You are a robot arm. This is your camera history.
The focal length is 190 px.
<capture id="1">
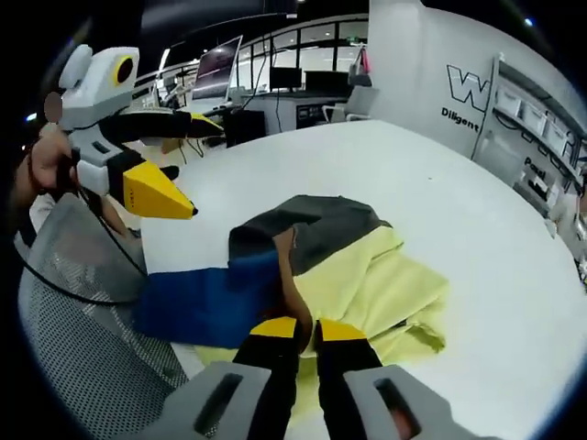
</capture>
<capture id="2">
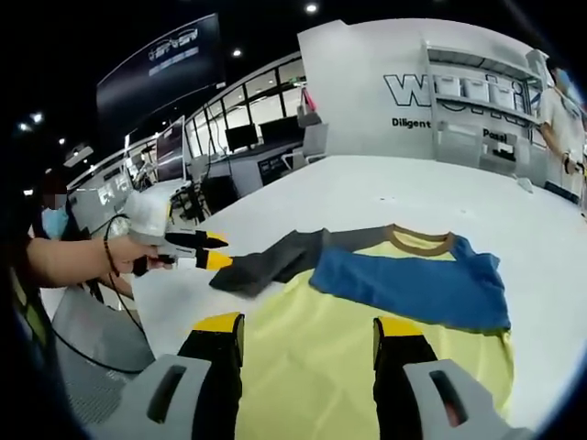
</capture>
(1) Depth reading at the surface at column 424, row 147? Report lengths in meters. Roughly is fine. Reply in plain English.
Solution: The surface at column 424, row 147 sits about 2.03 metres away.
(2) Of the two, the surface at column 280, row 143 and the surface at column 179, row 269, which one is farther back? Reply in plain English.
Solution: The farther one is the surface at column 280, row 143.
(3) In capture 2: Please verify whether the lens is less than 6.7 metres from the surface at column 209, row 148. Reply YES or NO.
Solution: YES
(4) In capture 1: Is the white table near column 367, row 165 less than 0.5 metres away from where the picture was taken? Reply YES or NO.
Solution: YES
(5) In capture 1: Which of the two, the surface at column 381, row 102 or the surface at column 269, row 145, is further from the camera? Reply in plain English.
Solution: I think the surface at column 381, row 102.
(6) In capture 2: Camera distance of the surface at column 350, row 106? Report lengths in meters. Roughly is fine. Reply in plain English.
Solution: Roughly 2.24 metres.
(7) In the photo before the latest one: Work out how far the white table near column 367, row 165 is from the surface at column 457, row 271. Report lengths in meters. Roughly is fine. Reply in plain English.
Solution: My estimate is 0.31 metres.
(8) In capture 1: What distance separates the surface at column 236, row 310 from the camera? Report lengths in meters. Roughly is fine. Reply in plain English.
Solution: Looks like 0.17 metres.
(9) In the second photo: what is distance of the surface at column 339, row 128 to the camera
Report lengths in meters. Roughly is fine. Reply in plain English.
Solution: Close to 2.49 metres.
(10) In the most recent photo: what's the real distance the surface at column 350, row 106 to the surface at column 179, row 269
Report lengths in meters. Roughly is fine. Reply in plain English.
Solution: Approximately 2.75 metres.
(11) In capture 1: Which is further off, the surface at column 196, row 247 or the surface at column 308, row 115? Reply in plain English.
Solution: Looks like the surface at column 308, row 115.
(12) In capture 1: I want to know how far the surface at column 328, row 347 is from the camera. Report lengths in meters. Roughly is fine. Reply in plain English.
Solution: 0.07 metres from the camera.
